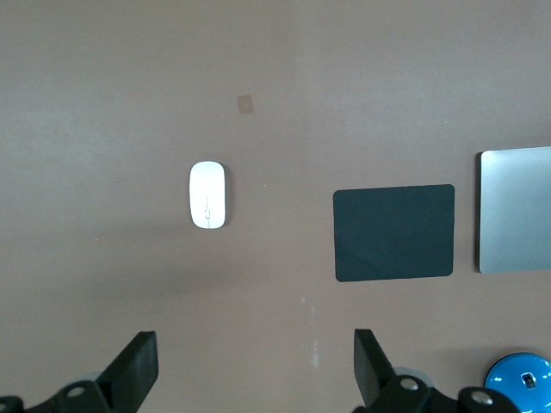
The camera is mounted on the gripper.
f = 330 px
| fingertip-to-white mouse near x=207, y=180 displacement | 105 mm left / 77 mm up / 391 mm forward |
